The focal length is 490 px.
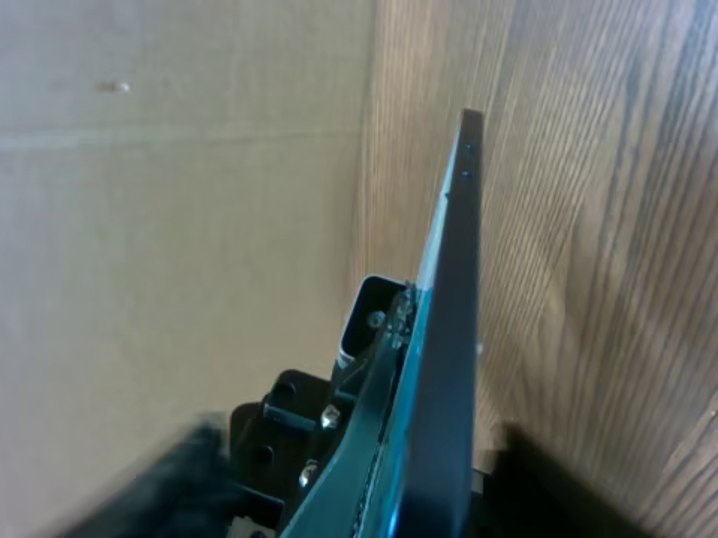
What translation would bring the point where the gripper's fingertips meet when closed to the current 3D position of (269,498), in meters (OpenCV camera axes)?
(-0.027, 0.030, 0.042)

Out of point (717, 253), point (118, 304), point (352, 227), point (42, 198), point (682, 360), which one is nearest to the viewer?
point (717, 253)

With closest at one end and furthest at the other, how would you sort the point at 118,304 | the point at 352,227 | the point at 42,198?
the point at 42,198
the point at 118,304
the point at 352,227

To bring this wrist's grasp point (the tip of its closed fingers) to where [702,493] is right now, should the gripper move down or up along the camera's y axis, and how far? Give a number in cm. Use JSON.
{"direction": "down", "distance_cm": 10.7}

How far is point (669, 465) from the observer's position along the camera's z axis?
0.311 metres

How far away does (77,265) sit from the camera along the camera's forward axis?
1.378 ft

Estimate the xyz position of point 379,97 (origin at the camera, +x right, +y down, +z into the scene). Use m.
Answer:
(0.020, -0.168, 0.475)

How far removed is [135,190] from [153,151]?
3.7 centimetres

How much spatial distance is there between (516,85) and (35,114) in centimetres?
34.6

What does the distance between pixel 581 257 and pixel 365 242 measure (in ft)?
0.875

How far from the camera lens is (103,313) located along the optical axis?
1.492ft

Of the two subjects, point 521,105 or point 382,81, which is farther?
point 382,81

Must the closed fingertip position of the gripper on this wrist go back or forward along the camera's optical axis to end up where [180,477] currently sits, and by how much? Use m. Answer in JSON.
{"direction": "back", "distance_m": 0.026}

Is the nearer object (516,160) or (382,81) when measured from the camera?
(516,160)

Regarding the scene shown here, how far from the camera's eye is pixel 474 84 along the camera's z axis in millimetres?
372

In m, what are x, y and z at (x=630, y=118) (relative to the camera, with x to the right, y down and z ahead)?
(0.162, -0.089, 0.282)

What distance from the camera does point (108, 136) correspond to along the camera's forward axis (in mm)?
384

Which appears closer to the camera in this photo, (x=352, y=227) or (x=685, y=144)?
(x=685, y=144)

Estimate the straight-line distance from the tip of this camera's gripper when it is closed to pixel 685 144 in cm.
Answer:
26.5

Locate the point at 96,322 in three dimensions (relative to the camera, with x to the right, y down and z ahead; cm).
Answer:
(-24.3, 4.9, 45.5)

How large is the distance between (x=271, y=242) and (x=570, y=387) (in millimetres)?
318

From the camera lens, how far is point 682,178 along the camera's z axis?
266 mm

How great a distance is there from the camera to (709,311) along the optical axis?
0.270 metres

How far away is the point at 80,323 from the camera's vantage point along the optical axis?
1.468 ft

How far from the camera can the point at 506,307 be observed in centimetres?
40.0

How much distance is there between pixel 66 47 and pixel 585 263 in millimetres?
392

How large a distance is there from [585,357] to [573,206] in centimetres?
11.0
